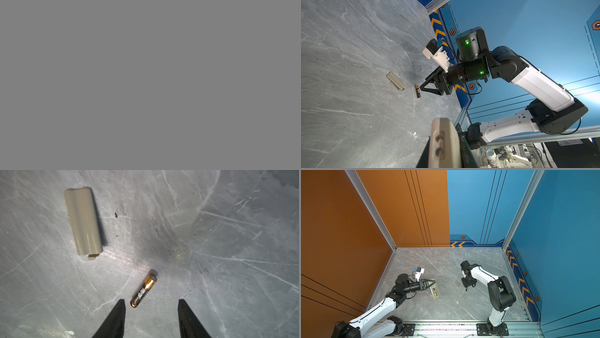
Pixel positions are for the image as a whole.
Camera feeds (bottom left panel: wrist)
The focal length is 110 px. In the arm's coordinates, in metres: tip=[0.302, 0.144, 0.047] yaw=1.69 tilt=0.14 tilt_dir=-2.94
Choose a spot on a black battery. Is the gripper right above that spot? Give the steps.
Black battery: at (144, 290)
Where the gripper would land: (152, 283)
Error right in the image ~ -0.009 m
Error up in the image ~ -0.009 m
Image right, in the arm's axes = (cos(yaw), sin(yaw)) = (cos(1.69), sin(1.69)) = (-0.119, 0.993)
Image up, in the arm's axes = (-sin(yaw), cos(yaw)) = (-0.993, -0.119)
Move = error right * image right + error up * image up = -0.009 * (-0.119, 0.993) + (-0.009) * (-0.993, -0.119) = (0.010, -0.008) m
Target = tip + move = (0.302, 0.144) + (0.010, -0.008) = (0.312, 0.136) m
Length of the move = sqrt(0.010**2 + (-0.008)**2) = 0.013 m
Lined up (within 0.02 m)? 0.013 < 0.02, so yes
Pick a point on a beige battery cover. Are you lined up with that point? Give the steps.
Beige battery cover: at (82, 222)
Where the gripper would land: (152, 283)
Error right in the image ~ -0.065 m
Error up in the image ~ 0.061 m
Image right, in the arm's axes = (cos(yaw), sin(yaw)) = (cos(1.69), sin(1.69)) = (-0.119, 0.993)
Image up, in the arm's axes = (-sin(yaw), cos(yaw)) = (-0.993, -0.119)
Move = error right * image right + error up * image up = -0.065 * (-0.119, 0.993) + 0.061 * (-0.993, -0.119) = (-0.053, -0.072) m
Target = tip + move = (0.302, 0.144) + (-0.053, -0.072) = (0.249, 0.072) m
Length of the move = sqrt((-0.053)**2 + (-0.072)**2) = 0.089 m
Lined up (within 0.02 m)? 0.089 >= 0.02, so no
